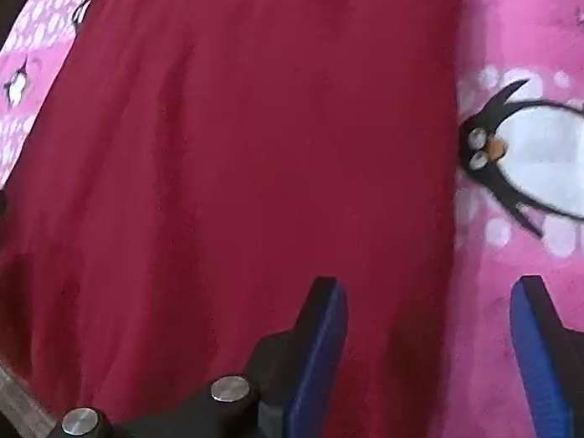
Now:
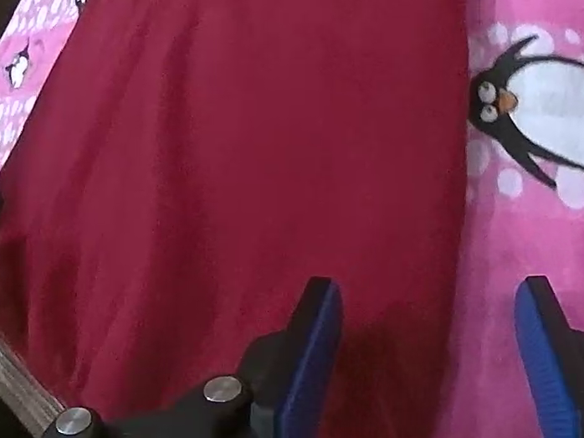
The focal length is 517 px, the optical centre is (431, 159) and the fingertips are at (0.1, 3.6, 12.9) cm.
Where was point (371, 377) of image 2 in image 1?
[364, 409]
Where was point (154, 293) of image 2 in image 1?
[155, 322]
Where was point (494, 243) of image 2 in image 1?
[482, 289]
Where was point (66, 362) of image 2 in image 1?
[69, 386]
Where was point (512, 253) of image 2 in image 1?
[499, 297]
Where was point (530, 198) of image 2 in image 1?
[516, 248]
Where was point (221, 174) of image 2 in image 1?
[218, 204]
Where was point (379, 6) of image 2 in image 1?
[371, 43]
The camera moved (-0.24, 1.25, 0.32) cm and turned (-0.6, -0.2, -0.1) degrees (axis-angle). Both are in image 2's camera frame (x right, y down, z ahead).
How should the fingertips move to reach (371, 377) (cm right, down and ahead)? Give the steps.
In image 1: (364, 409)
Lens distortion: too large to triangulate
Depth by eye ≈ 12.3 cm
Right of the camera ≈ -1.5 cm
Down from the camera ≈ 5.6 cm
From the fingertips = (right, down, depth) - fingertips = (-1.5, 5.6, 12.3) - (0.1, 3.6, 12.9) = (-1.6, 2.0, -0.6) cm
Between the fingers? maybe
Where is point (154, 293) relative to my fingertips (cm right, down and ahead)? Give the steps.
In image 1: (155, 322)
Lens distortion: too large to triangulate
Depth by eye ≈ 16.2 cm
Right of the camera ≈ -9.9 cm
Down from the camera ≈ 4.8 cm
From the fingertips = (right, down, depth) - fingertips = (-9.9, 4.8, 16.2) - (0.1, 3.6, 12.9) = (-10.0, 1.2, 3.3) cm
Between the fingers? no
